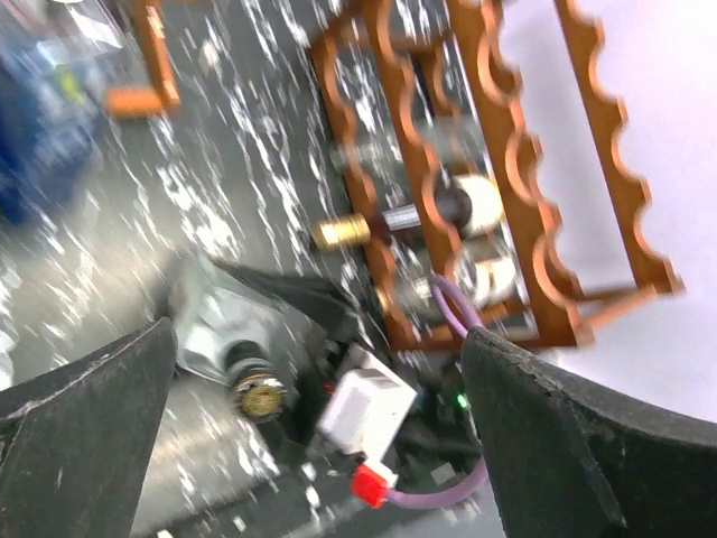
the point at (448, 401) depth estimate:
13.0 inches
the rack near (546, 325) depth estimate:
18.1 inches
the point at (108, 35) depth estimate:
8.9 inches
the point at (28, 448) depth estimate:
2.8 inches
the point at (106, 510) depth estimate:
3.9 inches
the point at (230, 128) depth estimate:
22.1 inches
